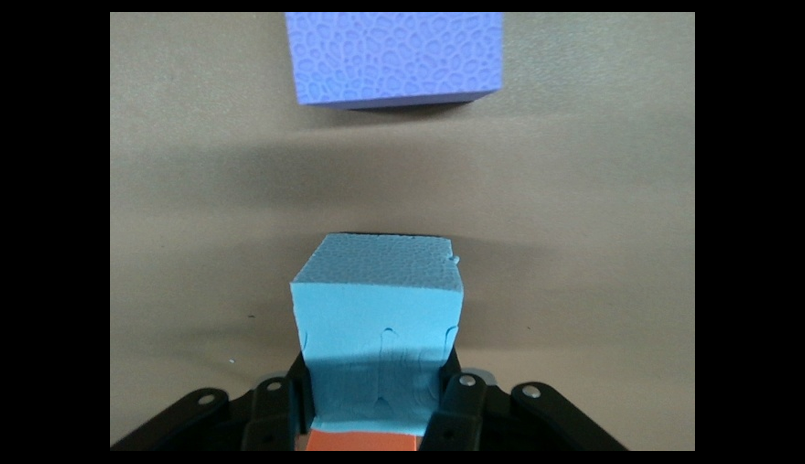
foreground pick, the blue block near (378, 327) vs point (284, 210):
the blue block near (378, 327)
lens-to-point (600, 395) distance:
19.4 centimeters
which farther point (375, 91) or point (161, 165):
point (161, 165)
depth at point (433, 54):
9.5 centimeters
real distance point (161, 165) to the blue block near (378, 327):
13.4 centimeters
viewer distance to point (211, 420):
10.5 centimeters
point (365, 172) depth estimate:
16.5 centimeters
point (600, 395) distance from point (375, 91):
19.9 centimeters
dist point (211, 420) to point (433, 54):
12.3 centimeters
